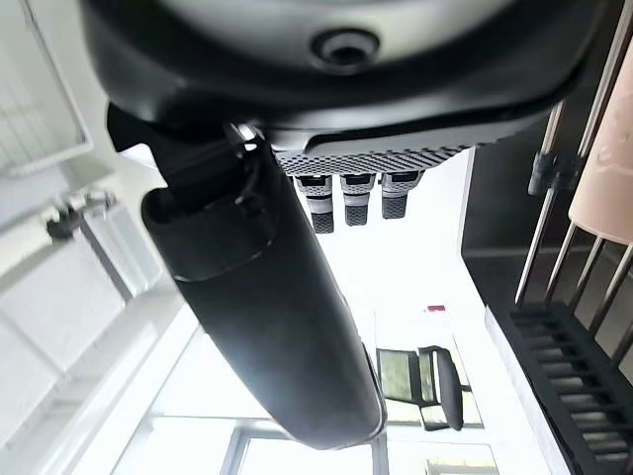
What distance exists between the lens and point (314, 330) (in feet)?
0.228

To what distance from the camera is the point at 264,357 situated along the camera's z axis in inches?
2.77

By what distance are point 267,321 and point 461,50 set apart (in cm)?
6.0

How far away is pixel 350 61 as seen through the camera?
0.151 ft

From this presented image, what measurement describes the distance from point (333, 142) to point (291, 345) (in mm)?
47

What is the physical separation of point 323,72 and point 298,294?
0.042m

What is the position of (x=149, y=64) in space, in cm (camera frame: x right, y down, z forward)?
(-2.5, -2.7, 4.5)

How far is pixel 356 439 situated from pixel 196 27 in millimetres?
103

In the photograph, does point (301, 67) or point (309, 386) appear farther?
point (309, 386)

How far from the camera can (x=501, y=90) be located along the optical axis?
1.97 inches

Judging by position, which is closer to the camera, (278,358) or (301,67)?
(301,67)

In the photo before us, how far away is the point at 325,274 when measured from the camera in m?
0.067

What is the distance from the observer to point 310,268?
6.4 cm

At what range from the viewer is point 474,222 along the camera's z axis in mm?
418

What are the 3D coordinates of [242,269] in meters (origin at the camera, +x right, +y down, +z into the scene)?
(-0.015, 0.004, 0.060)

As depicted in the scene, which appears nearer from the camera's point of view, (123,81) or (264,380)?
(123,81)

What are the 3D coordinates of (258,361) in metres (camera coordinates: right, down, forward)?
(-0.014, 0.027, 0.071)

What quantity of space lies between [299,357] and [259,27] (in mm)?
65

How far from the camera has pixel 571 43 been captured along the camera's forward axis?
0.152 ft

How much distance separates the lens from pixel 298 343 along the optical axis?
0.070m

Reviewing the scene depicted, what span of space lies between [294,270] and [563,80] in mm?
58
